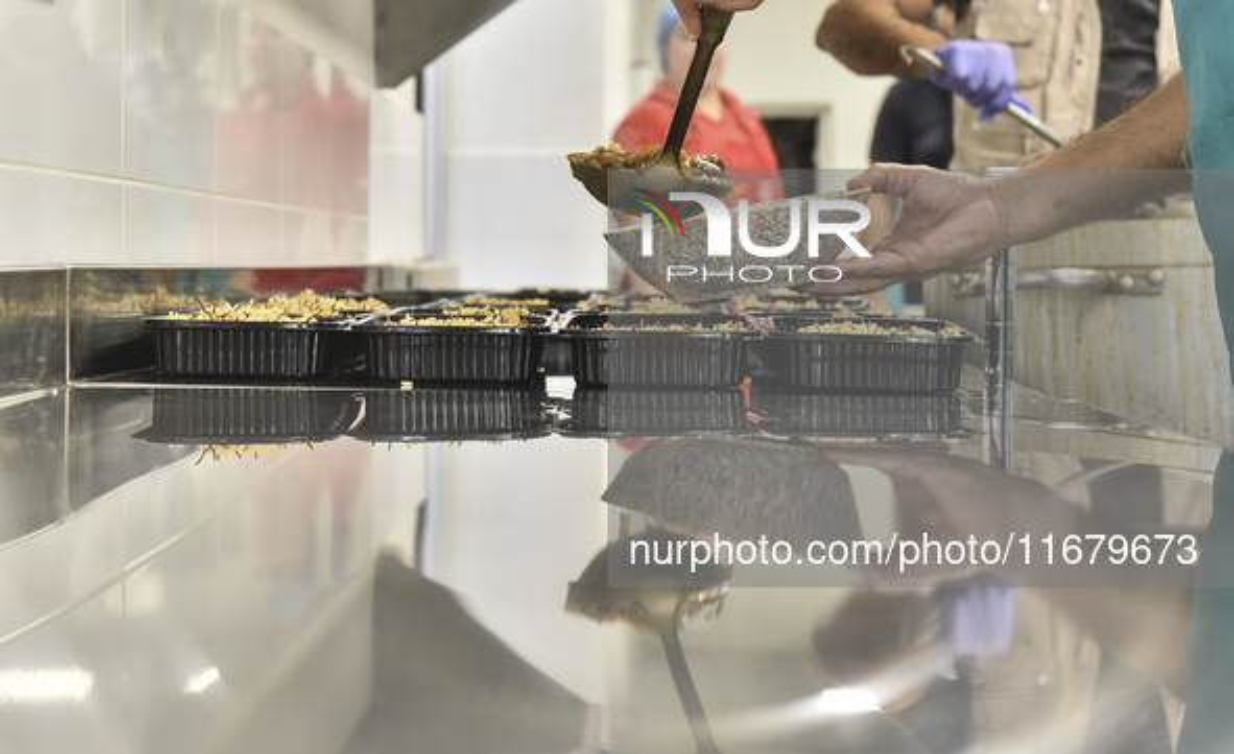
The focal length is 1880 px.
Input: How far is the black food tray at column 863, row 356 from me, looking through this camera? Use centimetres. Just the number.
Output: 131.1
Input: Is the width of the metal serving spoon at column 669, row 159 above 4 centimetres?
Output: yes
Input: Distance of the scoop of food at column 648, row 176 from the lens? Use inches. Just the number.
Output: 47.5
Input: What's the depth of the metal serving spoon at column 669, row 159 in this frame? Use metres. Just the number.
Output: 1.272
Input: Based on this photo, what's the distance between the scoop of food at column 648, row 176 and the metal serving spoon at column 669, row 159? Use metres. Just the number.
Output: 0.069
